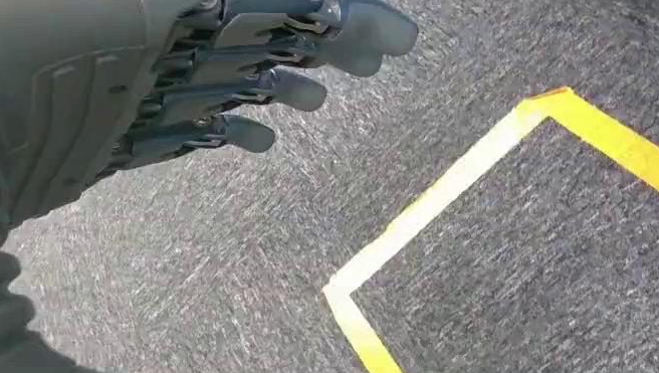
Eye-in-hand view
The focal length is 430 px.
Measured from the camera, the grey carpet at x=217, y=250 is 0.62 m away.
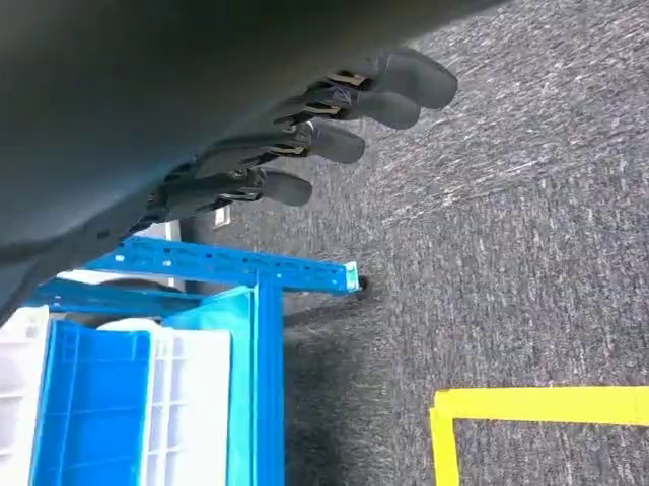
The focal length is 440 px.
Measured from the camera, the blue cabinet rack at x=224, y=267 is 0.46 m away.
